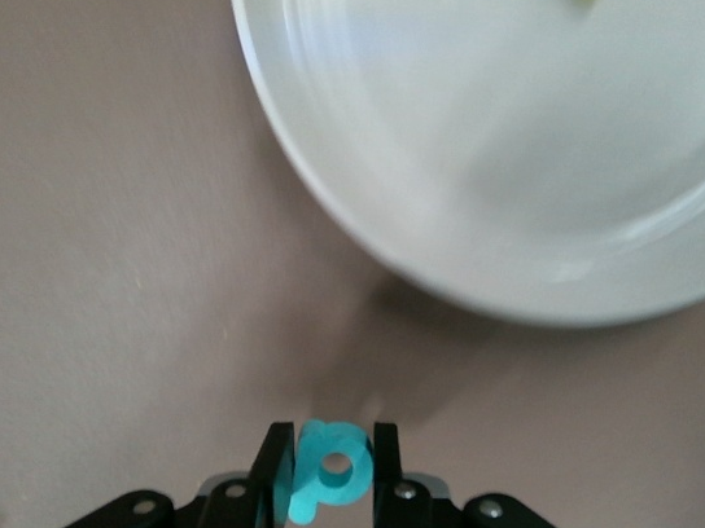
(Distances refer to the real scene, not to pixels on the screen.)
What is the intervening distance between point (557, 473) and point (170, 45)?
0.663 feet

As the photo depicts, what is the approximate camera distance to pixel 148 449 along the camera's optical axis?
0.181m

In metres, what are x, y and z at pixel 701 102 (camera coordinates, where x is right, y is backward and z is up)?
(0.113, -0.158, 0.052)

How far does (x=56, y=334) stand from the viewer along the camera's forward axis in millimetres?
173

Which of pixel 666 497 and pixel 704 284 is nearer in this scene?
pixel 704 284

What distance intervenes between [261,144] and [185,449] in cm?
11.2

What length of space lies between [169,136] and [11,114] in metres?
0.049

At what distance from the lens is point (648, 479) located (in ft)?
0.618

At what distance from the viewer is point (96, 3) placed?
0.507 feet

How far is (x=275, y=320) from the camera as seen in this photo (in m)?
0.173

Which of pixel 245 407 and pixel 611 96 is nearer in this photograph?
pixel 611 96

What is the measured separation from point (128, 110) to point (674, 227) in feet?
0.594

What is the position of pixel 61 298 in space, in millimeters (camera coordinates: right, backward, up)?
(-98, -171, -12)

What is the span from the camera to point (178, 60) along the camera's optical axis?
0.158 metres

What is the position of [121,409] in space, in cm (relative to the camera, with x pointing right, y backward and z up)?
(-8.2, -17.8, -5.2)

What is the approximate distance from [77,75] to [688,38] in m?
0.192

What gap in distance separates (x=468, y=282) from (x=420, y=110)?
0.183 ft

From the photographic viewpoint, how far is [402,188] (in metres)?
0.159

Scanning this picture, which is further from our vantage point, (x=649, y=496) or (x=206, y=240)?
(x=649, y=496)

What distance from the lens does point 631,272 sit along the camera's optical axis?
0.529 feet

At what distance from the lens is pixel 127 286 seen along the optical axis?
0.558 ft
